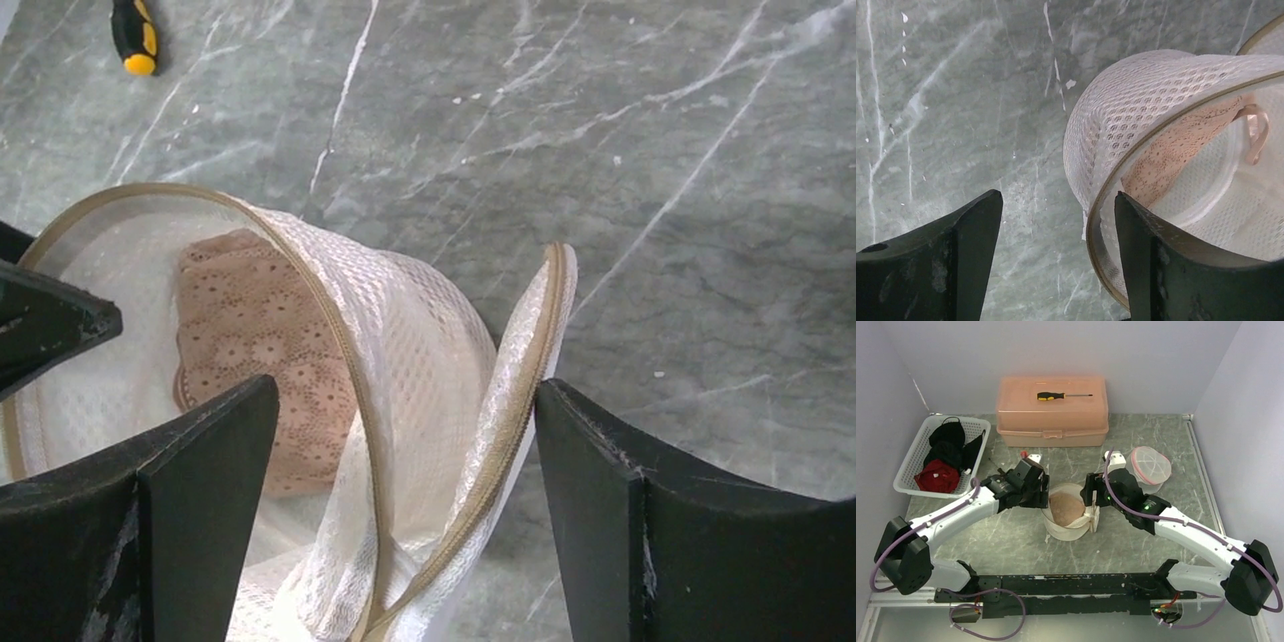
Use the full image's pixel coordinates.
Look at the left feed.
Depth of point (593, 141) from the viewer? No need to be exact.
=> 0.30 m
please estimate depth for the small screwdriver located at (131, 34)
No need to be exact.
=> 0.36 m
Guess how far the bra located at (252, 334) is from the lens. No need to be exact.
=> 0.27 m
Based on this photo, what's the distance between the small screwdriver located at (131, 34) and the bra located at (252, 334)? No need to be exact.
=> 0.24 m
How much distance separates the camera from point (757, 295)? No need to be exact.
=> 0.27 m
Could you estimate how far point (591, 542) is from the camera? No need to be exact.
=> 0.10 m
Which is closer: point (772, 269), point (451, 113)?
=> point (772, 269)
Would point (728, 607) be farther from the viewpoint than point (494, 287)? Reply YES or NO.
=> NO
